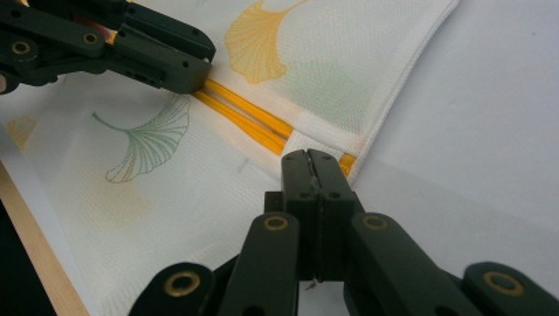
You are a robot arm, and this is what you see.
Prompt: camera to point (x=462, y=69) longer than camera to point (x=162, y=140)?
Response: nope

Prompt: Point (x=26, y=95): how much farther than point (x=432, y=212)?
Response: 133 millimeters

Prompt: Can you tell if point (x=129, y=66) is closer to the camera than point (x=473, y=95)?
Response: nope

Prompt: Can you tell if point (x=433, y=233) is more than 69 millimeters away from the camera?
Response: yep

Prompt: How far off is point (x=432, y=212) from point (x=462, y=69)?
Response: 52 millimeters

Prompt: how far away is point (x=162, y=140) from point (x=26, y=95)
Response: 157 millimeters

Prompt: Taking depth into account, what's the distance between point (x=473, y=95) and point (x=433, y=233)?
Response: 49 millimeters

